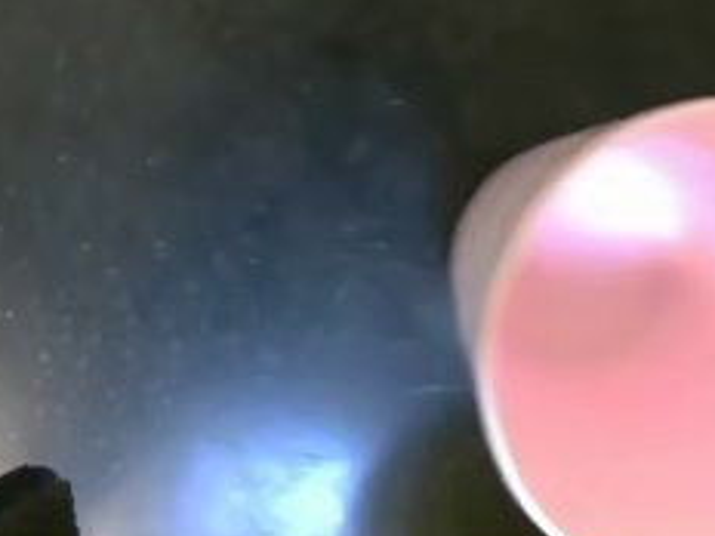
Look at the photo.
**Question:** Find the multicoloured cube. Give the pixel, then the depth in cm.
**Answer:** Not found.

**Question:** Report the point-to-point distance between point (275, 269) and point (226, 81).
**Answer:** 4.1 centimeters.

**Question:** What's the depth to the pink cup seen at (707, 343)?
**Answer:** 19.7 centimeters.

